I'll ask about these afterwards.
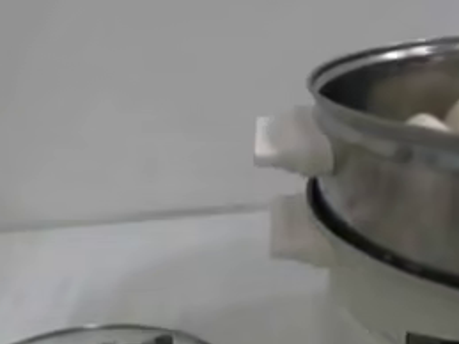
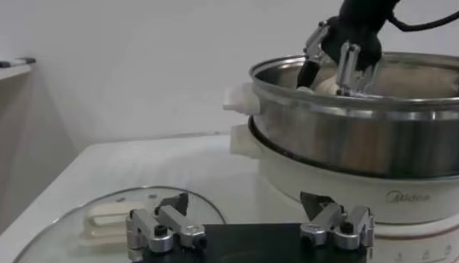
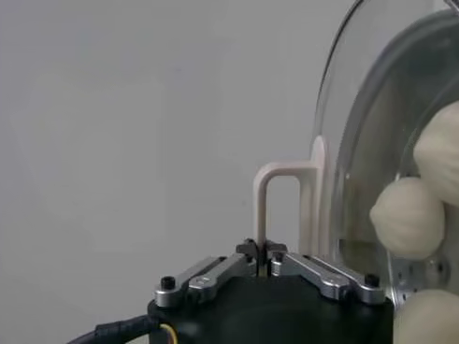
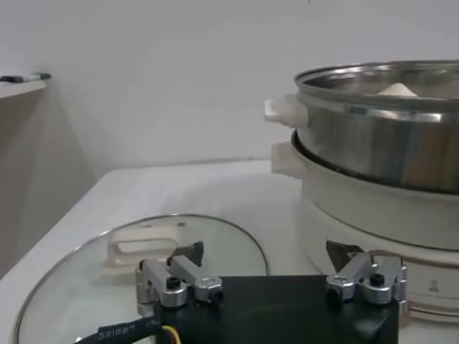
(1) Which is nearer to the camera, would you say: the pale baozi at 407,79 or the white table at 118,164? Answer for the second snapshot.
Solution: pale baozi
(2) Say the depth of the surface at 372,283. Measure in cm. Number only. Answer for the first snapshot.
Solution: 30.3
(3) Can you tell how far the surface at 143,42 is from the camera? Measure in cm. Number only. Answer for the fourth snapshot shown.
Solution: 64.4
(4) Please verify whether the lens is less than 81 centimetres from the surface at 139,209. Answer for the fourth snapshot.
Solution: Yes.
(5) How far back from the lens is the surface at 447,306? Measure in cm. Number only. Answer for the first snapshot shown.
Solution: 26.7
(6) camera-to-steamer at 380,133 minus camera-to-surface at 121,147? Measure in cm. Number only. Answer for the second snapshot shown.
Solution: -46.4
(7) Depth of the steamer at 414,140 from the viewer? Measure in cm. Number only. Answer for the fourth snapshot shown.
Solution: 22.6
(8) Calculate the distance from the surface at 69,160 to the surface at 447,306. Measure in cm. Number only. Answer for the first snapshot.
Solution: 54.4
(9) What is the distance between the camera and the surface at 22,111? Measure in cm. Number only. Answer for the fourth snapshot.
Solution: 70.8
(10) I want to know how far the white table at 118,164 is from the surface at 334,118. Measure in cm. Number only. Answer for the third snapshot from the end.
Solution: 50.9
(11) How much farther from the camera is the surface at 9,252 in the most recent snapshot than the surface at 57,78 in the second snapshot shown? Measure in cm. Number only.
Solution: 18.9
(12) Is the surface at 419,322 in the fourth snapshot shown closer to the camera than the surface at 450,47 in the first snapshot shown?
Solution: Yes.
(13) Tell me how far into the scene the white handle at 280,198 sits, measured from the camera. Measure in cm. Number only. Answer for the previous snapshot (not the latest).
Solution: 57.2
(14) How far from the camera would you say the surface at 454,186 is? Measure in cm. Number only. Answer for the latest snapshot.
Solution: 22.4
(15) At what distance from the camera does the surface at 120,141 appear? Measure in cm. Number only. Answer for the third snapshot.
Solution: 58.9
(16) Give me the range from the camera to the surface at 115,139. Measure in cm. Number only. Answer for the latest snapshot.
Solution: 72.8
